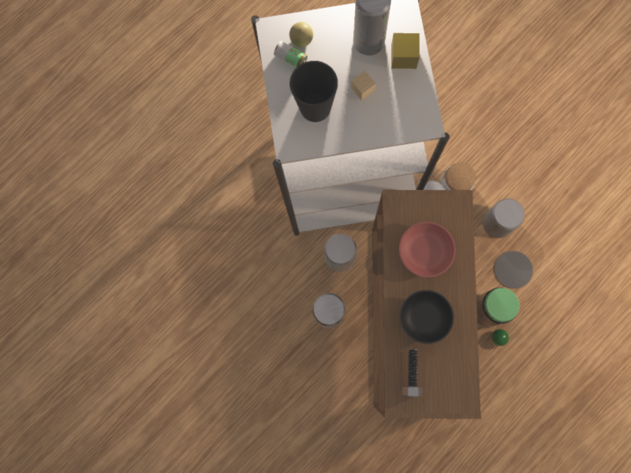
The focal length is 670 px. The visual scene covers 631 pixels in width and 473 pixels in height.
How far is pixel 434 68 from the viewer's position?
1.706 m

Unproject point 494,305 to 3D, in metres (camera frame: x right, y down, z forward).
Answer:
(0.385, 0.149, 1.443)

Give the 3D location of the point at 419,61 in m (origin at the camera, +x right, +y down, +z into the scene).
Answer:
(0.171, -0.289, 1.101)

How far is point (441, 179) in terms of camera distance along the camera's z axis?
1.599 metres

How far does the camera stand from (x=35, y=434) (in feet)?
5.116

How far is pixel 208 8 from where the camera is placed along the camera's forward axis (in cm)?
175.6

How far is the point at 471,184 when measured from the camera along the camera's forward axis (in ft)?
5.037

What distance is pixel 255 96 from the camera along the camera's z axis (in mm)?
1705

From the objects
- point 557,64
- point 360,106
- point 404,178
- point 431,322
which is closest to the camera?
point 360,106

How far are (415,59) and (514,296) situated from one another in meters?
0.622

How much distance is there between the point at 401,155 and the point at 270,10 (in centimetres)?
71.1

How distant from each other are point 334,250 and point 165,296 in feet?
1.423

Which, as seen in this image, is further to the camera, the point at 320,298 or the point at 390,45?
the point at 320,298

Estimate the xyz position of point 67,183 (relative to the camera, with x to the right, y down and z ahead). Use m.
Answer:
(-0.621, -0.133, 1.674)

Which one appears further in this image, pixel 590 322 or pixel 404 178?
pixel 590 322

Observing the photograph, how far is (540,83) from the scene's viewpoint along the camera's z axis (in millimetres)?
1690

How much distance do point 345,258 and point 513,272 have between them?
416 millimetres

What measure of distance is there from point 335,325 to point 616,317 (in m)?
0.668

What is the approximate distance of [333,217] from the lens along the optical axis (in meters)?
1.631

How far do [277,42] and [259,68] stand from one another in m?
0.620

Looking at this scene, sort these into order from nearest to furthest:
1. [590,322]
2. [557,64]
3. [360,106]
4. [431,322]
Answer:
[360,106]
[431,322]
[590,322]
[557,64]

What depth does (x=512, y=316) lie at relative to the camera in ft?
4.716
